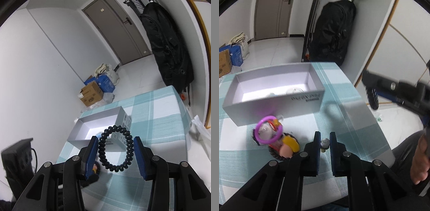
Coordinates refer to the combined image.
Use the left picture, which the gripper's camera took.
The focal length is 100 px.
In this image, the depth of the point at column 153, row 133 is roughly 20.1 cm.
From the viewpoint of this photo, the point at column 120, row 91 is 140.9 cm away.
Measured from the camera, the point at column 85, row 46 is 168.5 cm away.
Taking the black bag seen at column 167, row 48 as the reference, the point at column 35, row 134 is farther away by 54.4 cm.
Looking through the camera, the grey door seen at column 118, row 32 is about 191.4 cm away.
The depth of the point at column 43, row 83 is 100.8 cm.
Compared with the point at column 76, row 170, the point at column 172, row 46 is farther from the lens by 20.8 cm.
